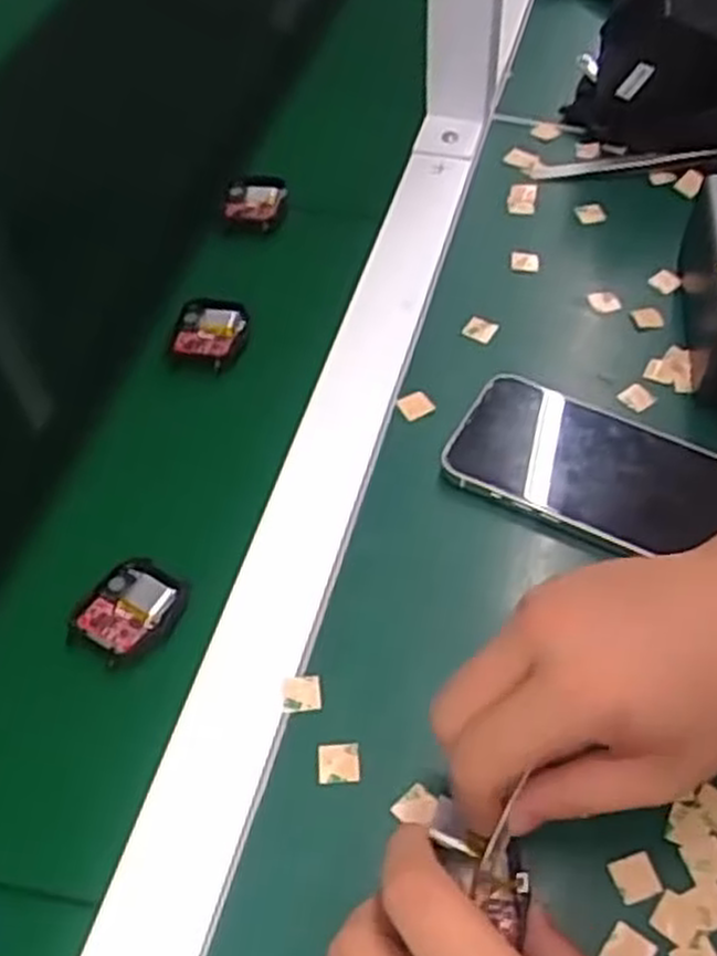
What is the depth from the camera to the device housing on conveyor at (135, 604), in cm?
37.5
